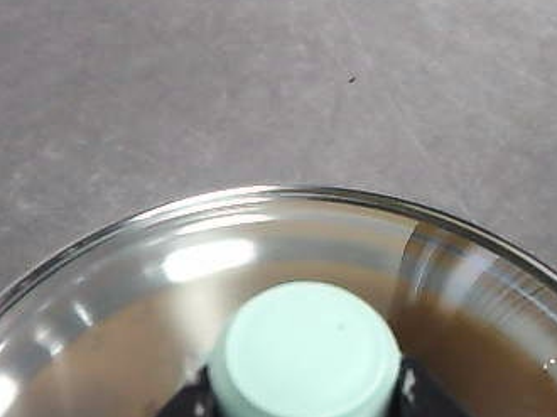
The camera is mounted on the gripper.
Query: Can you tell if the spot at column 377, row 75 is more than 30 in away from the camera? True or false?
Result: False.
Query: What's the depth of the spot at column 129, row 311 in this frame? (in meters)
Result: 0.189 m.
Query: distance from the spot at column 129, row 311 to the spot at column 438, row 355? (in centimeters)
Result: 7.7 cm.
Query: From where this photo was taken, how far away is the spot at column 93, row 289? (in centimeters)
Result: 18.6 cm.
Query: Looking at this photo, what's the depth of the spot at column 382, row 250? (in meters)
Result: 0.198 m.
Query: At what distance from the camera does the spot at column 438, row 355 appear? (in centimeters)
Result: 18.8 cm.
